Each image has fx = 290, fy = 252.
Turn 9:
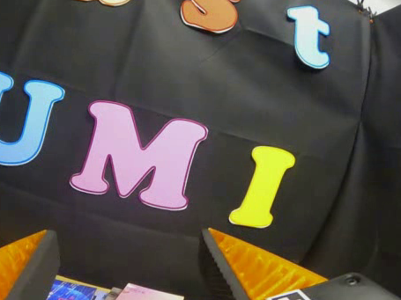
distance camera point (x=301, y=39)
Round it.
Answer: 94 centimetres from the camera.
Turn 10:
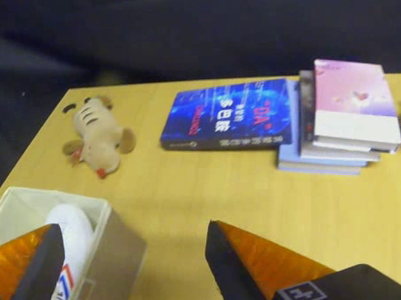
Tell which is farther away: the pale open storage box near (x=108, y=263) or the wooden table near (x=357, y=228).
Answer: The wooden table is the more distant one.
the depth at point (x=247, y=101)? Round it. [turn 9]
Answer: 90 centimetres or so.
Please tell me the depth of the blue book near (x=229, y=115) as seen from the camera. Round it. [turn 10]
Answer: Maybe 59 centimetres.
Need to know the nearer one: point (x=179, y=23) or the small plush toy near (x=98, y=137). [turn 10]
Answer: The nearer one is the small plush toy near (x=98, y=137).
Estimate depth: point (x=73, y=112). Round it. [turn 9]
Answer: Depth: 80 centimetres.
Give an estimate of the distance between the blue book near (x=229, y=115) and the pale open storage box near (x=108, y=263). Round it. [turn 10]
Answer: They're about 40 centimetres apart.
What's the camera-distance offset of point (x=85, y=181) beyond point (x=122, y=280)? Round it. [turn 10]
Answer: Close to 22 centimetres.
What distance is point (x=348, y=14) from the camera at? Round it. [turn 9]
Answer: That's 99 centimetres.
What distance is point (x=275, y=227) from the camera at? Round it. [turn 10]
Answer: Its depth is about 46 centimetres.
